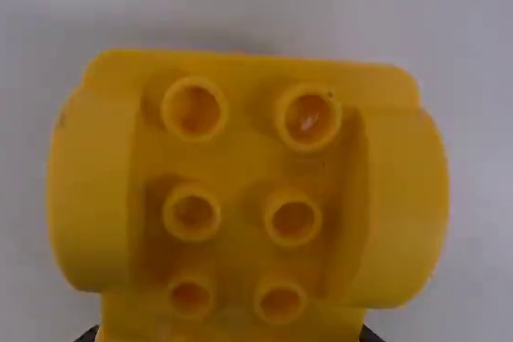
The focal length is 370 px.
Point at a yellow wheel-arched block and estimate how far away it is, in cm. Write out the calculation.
Location: (238, 170)
Edge pixels: (50, 240), (443, 240)
Span in the image = 443 - 50 = 393 px
Actual span ≈ 6.2 cm
Depth = focal length · actual span / span in the image = 370 · 6.2 / 393 = 5.8 cm
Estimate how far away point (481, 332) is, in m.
0.11
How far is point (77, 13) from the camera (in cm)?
8.5
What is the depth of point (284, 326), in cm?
7.3
